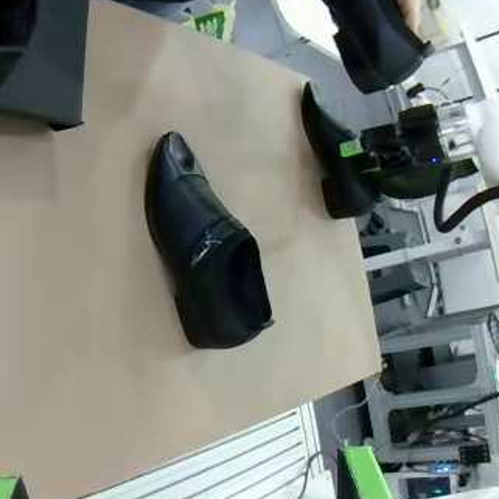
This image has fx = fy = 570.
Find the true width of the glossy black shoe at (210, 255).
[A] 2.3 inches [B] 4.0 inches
[B]
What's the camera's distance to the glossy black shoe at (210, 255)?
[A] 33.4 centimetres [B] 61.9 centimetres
[B]
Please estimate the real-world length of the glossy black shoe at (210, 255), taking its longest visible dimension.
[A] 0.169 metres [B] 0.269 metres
[B]
